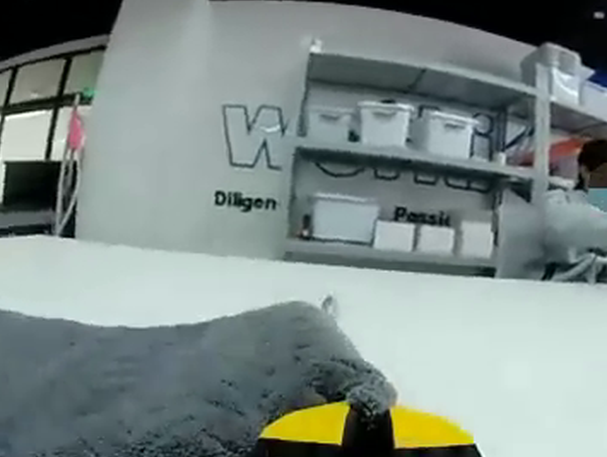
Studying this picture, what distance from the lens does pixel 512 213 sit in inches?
48.67

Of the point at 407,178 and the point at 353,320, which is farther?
the point at 407,178

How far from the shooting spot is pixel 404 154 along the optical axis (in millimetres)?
1861

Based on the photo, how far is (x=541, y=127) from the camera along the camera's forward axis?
1.80 meters

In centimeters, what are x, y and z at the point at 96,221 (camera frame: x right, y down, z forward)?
(-160.0, -6.4, 245.6)

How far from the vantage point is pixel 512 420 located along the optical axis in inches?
7.22

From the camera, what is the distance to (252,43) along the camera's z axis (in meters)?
2.52

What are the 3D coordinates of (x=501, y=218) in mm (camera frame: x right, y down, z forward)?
(776, -45, 1273)

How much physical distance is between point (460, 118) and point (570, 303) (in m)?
1.57

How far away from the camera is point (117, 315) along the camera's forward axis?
1.145 ft

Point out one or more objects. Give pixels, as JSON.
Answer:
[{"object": "towel", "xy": [115, 396]}]

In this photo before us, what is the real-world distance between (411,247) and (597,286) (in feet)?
4.40

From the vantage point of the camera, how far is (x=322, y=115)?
2.06 meters

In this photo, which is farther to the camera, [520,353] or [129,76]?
[129,76]

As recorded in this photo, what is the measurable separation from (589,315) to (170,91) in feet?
9.05

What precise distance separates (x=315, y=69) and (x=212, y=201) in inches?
45.34

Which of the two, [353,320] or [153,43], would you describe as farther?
[153,43]

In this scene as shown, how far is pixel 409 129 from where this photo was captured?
202.2cm
